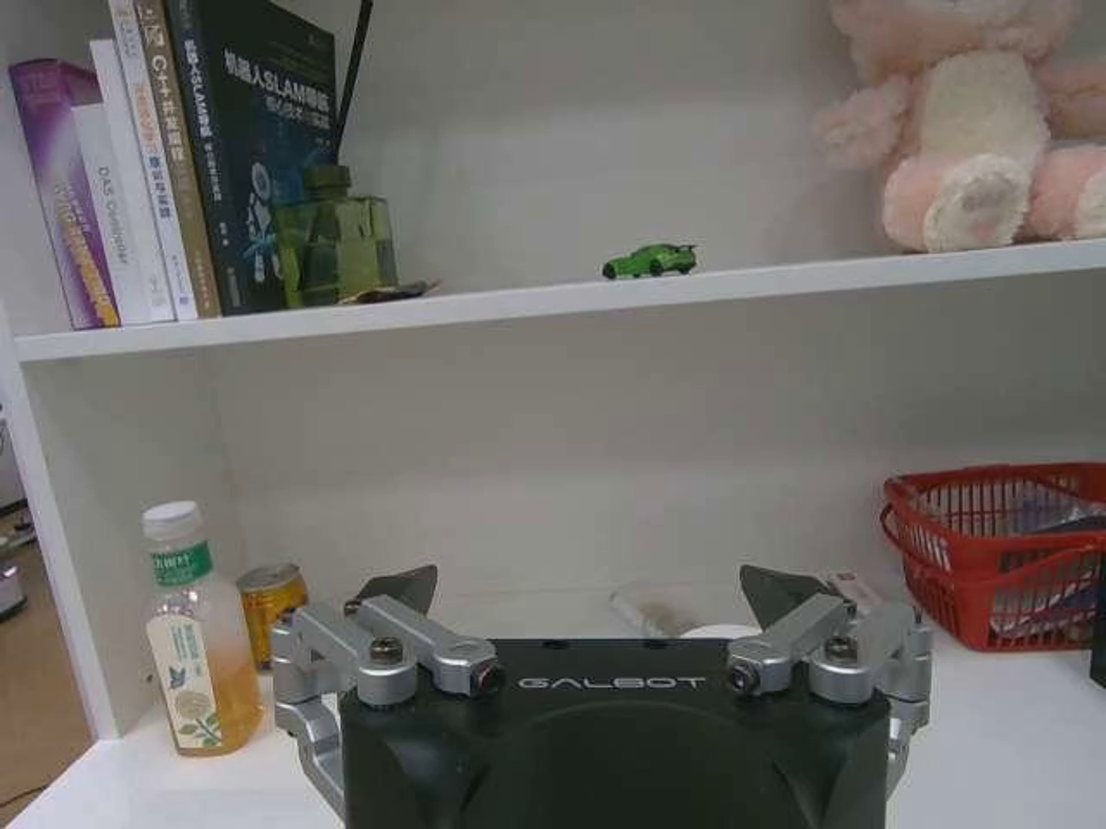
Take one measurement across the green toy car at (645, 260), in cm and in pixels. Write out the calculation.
Real size ≈ 7.8 cm
Edges: (603, 265), (696, 256)
Size in pixels = √((696 - 603)² + (265 - 256)²) = 93 px
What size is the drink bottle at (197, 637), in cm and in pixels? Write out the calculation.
Real size ≈ 20.8 cm
Edges: (169, 504), (223, 753)
Size in pixels = √((223 - 169)² + (753 - 504)²) = 255 px
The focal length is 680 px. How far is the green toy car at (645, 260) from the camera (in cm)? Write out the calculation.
Depth = focal length × real size / size in pixels = 680 × 7.8 / 93 = 57.0 cm
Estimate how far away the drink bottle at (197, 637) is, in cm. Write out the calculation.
Depth = focal length × real size / size in pixels = 680 × 20.8 / 255 = 55.5 cm
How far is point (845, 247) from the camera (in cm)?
67.6
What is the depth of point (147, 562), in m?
0.63
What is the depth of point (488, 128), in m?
0.68
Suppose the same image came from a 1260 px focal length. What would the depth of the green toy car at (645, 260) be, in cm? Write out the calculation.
Depth = focal length × real size / size in pixels = 1260 × 7.8 / 93 = 105.7 cm
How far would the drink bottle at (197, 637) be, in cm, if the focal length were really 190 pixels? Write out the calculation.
Depth = focal length × real size / size in pixels = 190 × 20.8 / 255 = 15.5 cm
